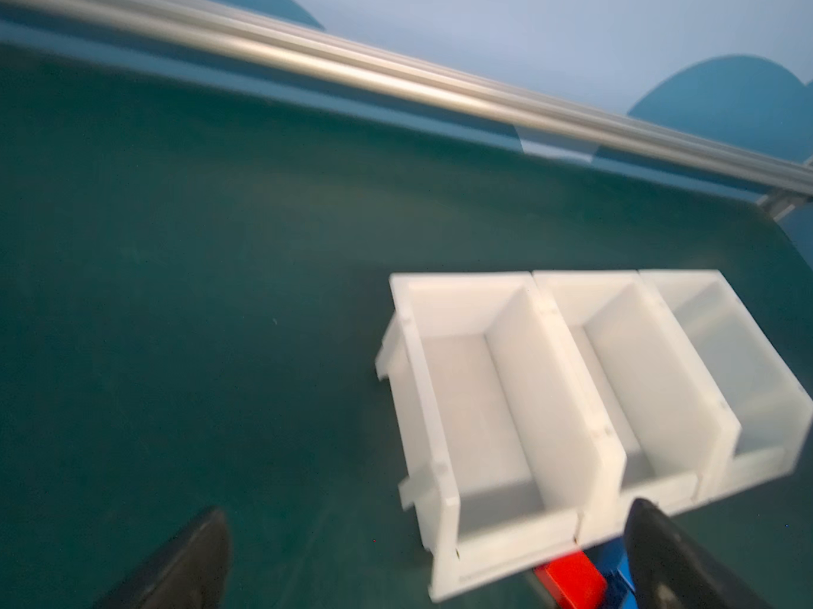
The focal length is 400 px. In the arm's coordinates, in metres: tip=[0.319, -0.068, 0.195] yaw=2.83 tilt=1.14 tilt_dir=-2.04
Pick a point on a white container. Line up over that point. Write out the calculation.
White container: pixel (765, 396)
Spot straight below the gripper: (325, 569)
Gap right in the picture: about 0.379 m
Gap up in the picture: about 0.122 m
Picture right, in the arm's axes = (cos(yaw), sin(yaw)) = (cos(2.83), sin(2.83)) = (-0.952, 0.307)
Picture up, in the arm's axes = (-sin(yaw), cos(yaw)) = (-0.307, -0.952)
Move = gap right * picture right + gap up * picture up = 0.379 * (-0.952, 0.307) + 0.122 * (-0.307, -0.952) = (-0.398, 0.000) m
Goal = tip + move = (0.319, -0.068) + (-0.398, 0.000) = (-0.079, -0.068) m
Distance to move = sqrt((-0.398)^2 + 0.000^2) = 0.398 m
Lined up to begin with (within 0.02 m)? 0.398 >= 0.02, so no
